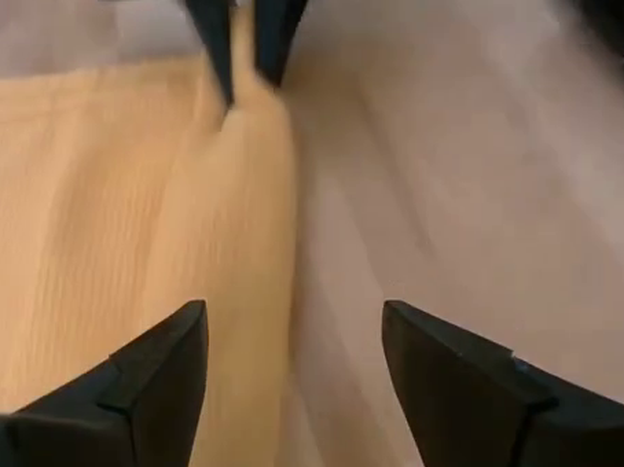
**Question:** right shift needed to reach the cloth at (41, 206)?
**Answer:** No

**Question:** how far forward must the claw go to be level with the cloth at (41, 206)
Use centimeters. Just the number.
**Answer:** 15.0

